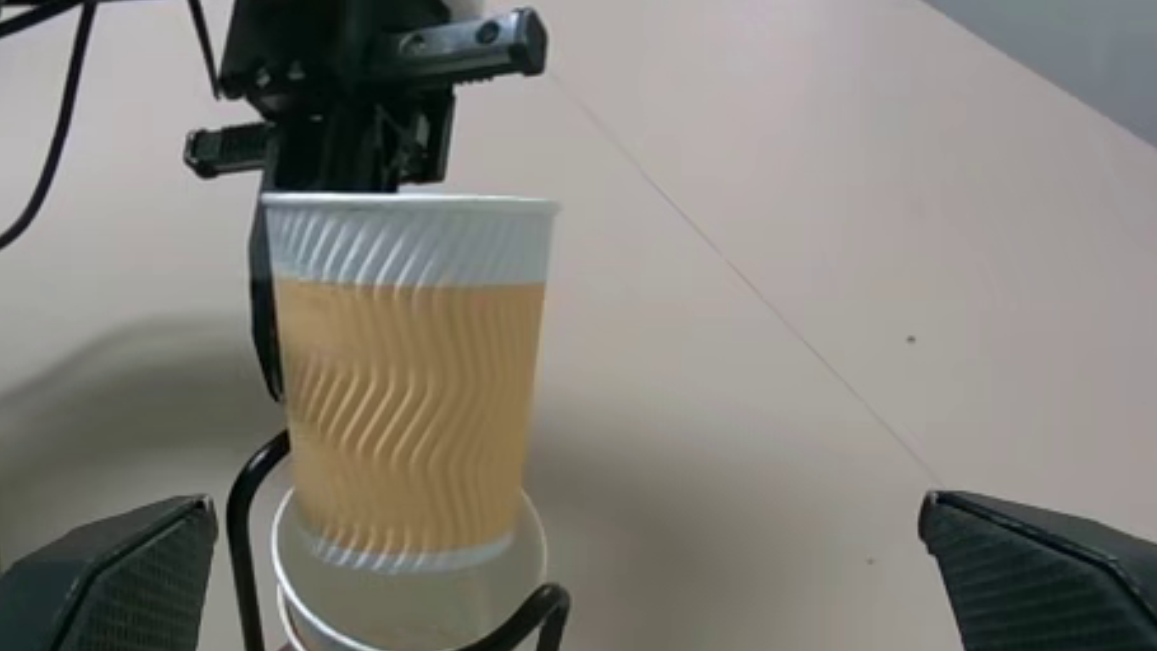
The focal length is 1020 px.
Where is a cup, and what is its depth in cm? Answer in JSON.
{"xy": [408, 293], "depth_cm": 20.1}
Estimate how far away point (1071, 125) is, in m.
0.708
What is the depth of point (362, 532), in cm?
23.6
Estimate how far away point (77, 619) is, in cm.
7.2
